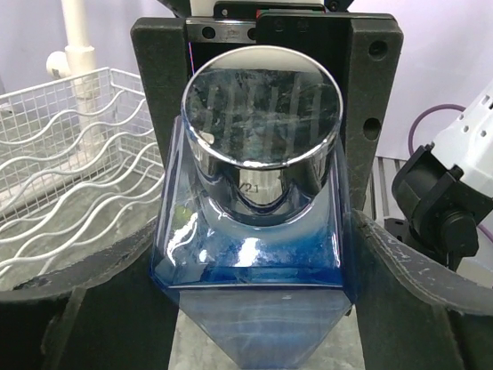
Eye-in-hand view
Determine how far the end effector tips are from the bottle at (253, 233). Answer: It measures 53 millimetres.
